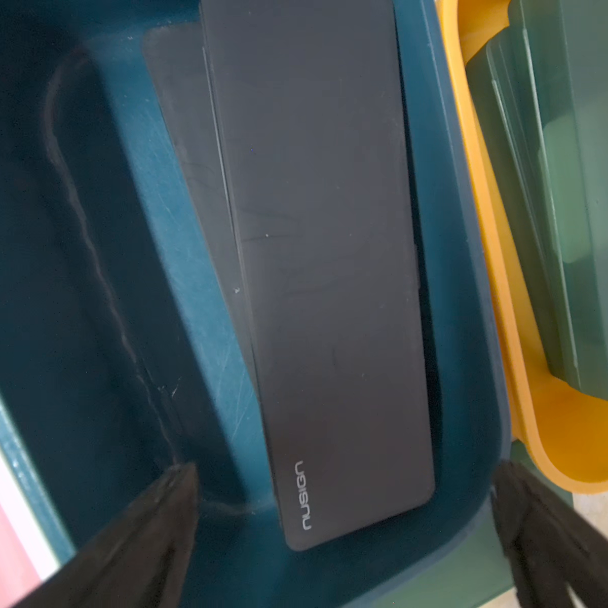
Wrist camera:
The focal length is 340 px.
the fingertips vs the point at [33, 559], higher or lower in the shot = Higher.
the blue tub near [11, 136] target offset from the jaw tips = Left by 0.13 m, up by 0.08 m, forward by 0.08 m.
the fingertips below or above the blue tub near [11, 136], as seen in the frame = Below.
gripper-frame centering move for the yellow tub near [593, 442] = Right by 0.14 m, down by 0.06 m.
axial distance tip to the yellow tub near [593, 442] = 0.07 m.
